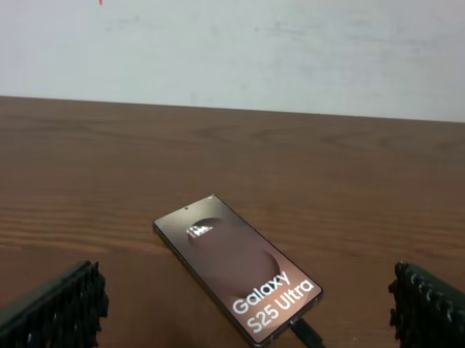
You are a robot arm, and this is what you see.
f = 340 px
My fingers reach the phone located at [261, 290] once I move 0.2 inches right, 5.8 inches down and 5.3 inches forward.
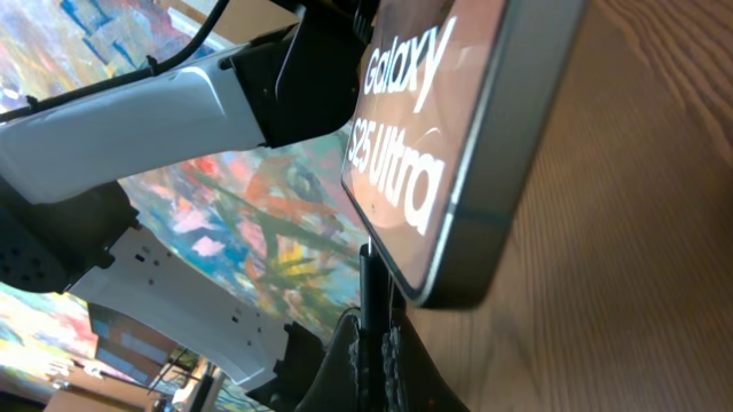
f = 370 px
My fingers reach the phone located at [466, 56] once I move 0.5 inches right, 2.7 inches up and 1.0 inches back.
